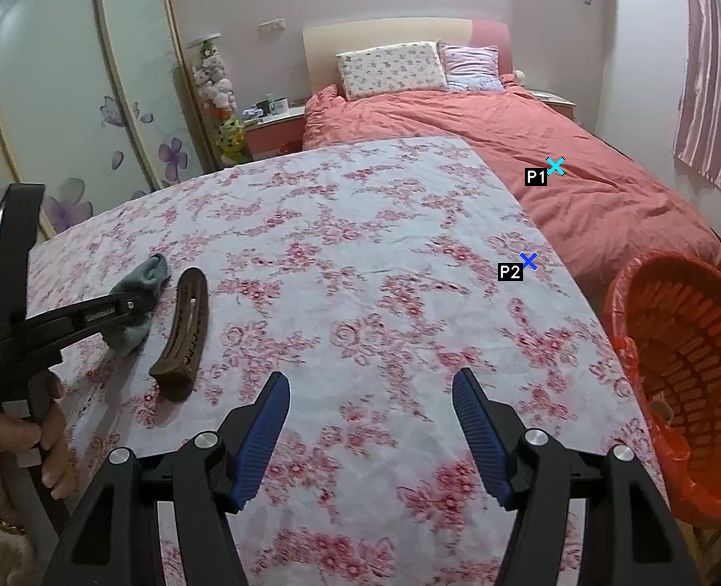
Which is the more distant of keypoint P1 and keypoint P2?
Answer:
Keypoint P1 is more distant.
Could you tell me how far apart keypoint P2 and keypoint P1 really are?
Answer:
Just about 948 mm.
